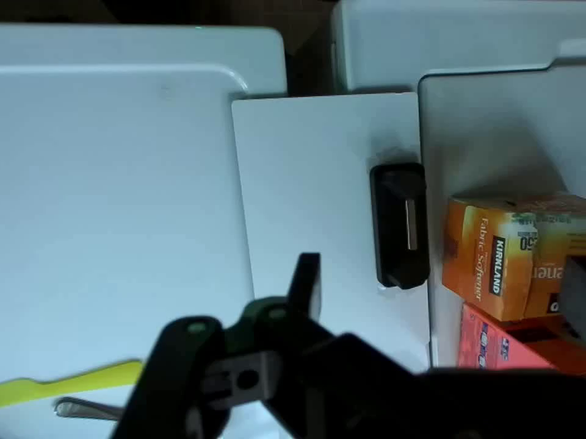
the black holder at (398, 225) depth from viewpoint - 496 millimetres
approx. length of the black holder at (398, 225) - 136 millimetres
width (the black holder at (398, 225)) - 60 millimetres
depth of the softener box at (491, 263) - 442 millimetres
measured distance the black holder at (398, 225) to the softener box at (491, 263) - 108 millimetres
